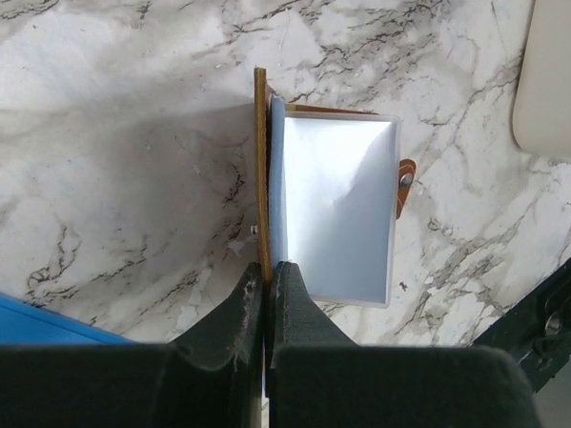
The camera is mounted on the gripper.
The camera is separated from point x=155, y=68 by 17.2 centimeters.
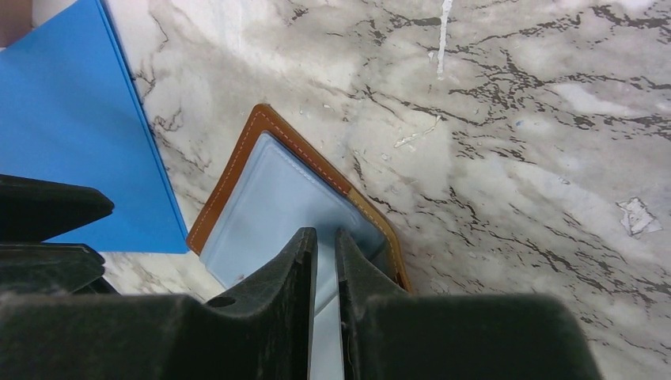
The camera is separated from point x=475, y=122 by 11.2 centimeters.
